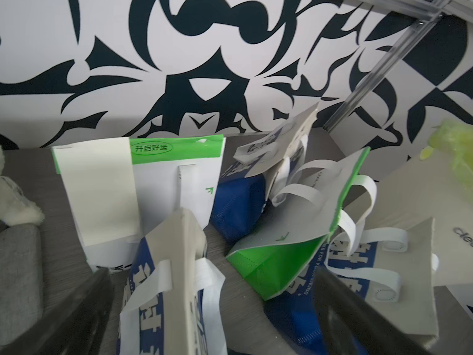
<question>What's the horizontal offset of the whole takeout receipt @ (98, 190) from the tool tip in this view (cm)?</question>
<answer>Left: 12.8 centimeters</answer>
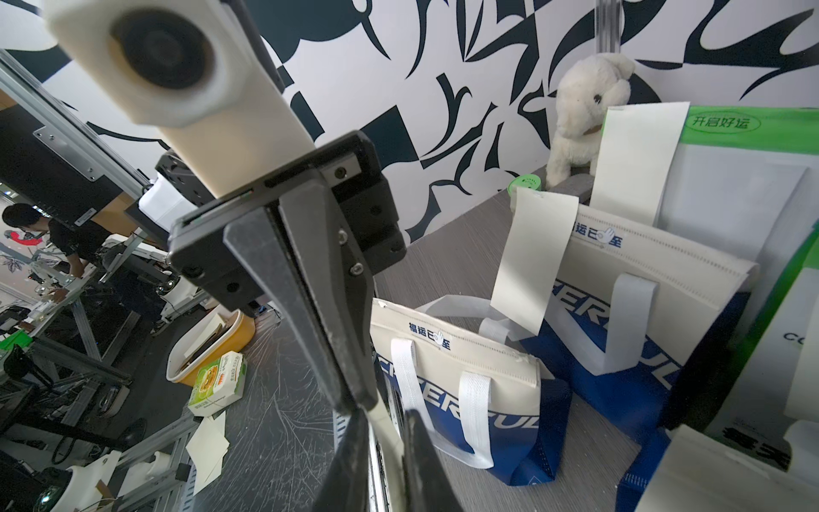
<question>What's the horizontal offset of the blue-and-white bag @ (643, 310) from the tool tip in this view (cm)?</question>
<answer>Right: 20.2 centimeters</answer>
